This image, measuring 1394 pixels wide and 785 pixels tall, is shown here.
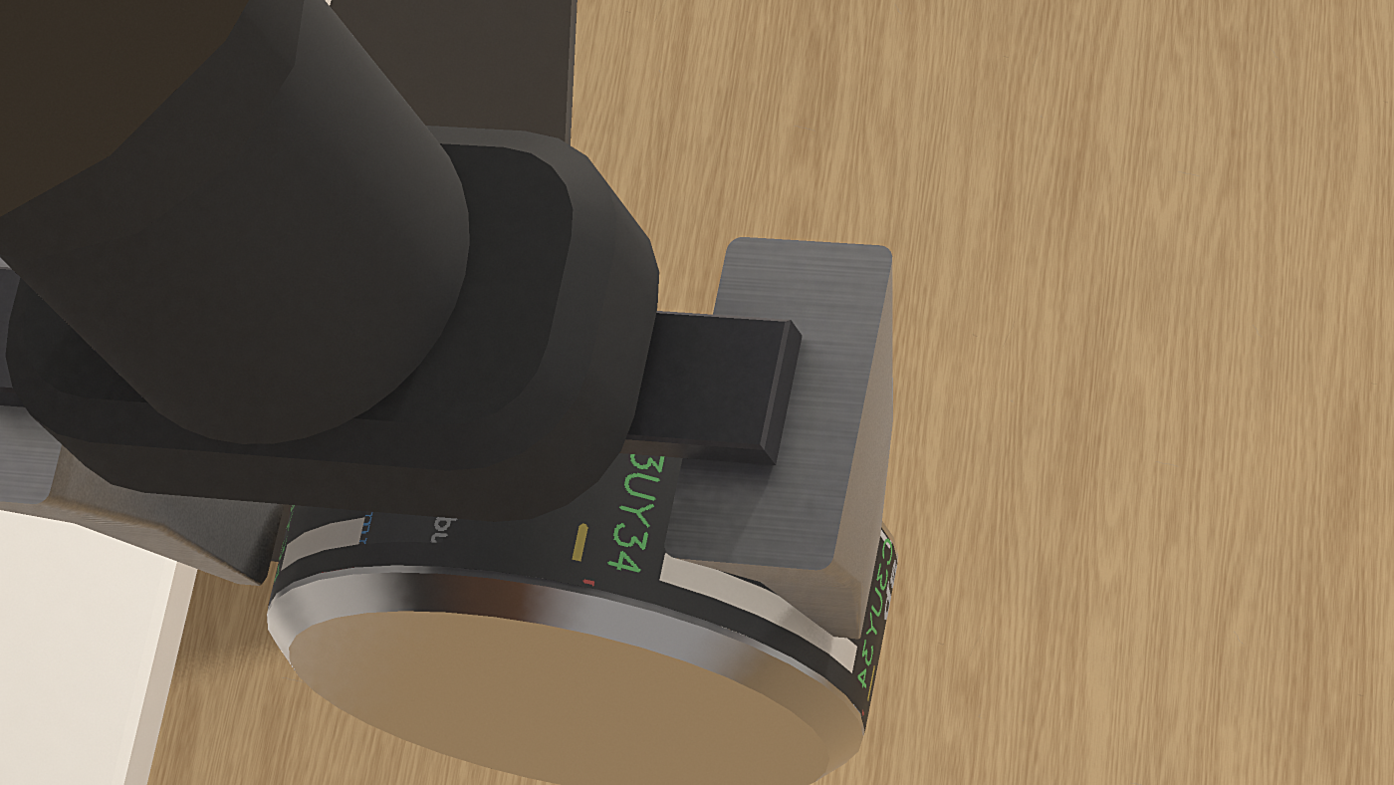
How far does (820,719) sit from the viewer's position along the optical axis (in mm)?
722

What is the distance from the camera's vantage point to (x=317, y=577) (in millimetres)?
717

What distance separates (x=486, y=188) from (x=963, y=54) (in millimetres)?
1587

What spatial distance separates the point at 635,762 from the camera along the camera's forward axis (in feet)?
2.477

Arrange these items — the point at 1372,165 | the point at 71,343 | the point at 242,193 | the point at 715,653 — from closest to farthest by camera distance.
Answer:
the point at 242,193, the point at 71,343, the point at 715,653, the point at 1372,165

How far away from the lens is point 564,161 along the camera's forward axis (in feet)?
2.109

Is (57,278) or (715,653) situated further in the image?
(715,653)

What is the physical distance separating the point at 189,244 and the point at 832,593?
5.03 inches

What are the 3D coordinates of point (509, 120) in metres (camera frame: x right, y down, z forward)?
(-0.065, -0.094, 1.825)

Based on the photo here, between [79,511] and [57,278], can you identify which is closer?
[57,278]

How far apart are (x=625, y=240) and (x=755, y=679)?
89 millimetres

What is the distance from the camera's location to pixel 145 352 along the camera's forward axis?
0.612m

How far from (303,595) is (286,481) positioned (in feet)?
0.240

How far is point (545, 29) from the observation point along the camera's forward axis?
5.874 feet

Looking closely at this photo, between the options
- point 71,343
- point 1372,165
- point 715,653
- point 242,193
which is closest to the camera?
point 242,193

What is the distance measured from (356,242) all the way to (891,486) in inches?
57.30

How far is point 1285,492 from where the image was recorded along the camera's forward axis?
6.782 feet

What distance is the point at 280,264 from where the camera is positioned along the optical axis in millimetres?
600

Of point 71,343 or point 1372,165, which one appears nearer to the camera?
point 71,343

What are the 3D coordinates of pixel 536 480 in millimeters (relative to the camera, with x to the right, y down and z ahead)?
(-19, 11, 639)

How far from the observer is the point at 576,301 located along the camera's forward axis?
24.99 inches

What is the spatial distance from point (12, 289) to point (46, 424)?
4.0 centimetres

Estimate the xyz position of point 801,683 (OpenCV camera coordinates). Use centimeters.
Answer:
(1.4, 3.9, 71.4)
